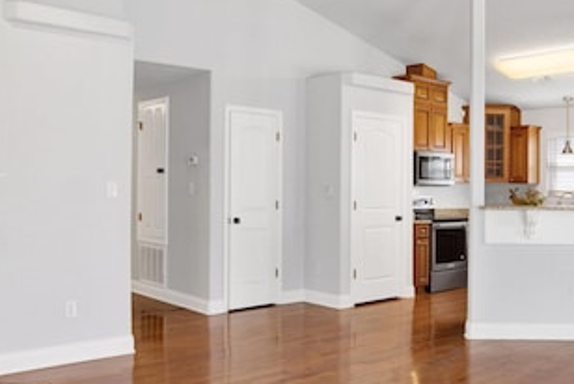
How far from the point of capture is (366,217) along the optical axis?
6.88m

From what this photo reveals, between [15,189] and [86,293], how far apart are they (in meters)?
0.88

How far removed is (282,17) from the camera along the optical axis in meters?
6.87

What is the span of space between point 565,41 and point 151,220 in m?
4.76

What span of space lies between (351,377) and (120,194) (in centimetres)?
214

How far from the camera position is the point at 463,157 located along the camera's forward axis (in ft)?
27.6

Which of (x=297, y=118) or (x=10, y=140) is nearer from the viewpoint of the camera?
(x=10, y=140)

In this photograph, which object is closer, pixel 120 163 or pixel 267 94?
pixel 120 163

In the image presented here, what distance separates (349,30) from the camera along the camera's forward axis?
737 cm

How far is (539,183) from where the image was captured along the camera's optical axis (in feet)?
29.1

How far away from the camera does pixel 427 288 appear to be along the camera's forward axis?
754cm

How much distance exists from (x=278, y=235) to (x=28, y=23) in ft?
10.7

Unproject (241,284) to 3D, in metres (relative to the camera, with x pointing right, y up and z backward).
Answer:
(-0.43, -0.91, -6.58)

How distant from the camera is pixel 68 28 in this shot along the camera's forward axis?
4.68 m

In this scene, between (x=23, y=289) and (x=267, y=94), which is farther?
(x=267, y=94)

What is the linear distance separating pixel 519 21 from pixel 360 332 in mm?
3348

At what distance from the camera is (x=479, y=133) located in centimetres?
524

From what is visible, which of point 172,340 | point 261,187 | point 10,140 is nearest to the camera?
point 10,140

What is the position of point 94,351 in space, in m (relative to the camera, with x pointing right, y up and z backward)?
(-1.36, -1.14, -4.86)

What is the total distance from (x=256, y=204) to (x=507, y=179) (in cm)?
395

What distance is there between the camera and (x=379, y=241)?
6.99 metres

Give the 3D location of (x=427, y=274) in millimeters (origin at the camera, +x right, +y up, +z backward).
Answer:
(1643, -962, -7518)

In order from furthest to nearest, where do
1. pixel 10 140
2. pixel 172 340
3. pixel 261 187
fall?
pixel 261 187, pixel 172 340, pixel 10 140
